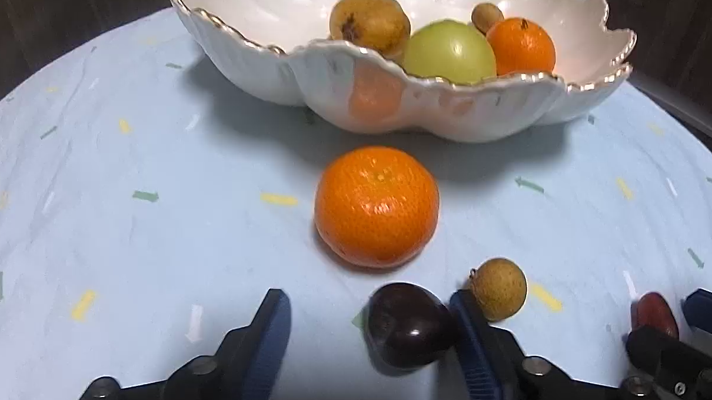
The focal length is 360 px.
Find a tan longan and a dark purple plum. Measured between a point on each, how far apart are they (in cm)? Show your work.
Tan longan: pixel (498, 289), depth ≈ 11.4 cm
Dark purple plum: pixel (410, 326), depth ≈ 10.1 cm
Difference across the image ≈ 3.2 cm
Depth difference = 11.4 − 10.1 = 1.3 cm
Total distance = √(difference across the image² + depth difference²) = √(3.2² + 1.3²) = 3.5 cm
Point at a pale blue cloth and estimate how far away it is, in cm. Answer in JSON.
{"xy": [79, 217], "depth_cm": 13.5}
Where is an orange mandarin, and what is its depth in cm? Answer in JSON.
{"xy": [376, 206], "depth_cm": 11.6}
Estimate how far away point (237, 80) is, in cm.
14.3
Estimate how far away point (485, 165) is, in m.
0.174
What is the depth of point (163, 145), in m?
0.167
